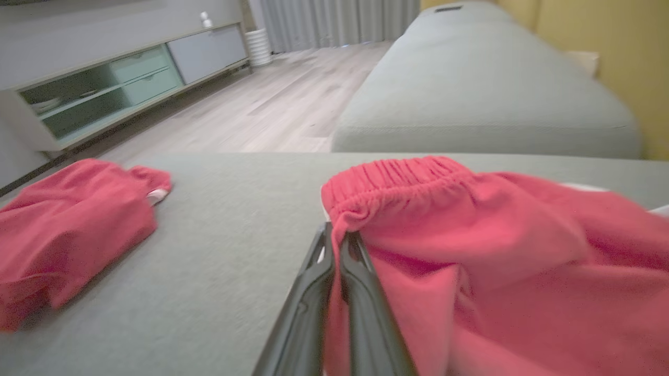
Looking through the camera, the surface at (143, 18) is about 2.03 m away.
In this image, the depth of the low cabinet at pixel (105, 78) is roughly 1.62 m.
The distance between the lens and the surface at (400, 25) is 3.04 m.
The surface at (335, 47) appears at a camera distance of 3.29 m.
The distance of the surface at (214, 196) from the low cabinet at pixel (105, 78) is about 2.07 m.
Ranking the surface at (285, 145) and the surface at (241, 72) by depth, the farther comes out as the surface at (241, 72).
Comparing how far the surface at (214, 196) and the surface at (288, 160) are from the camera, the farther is the surface at (288, 160).
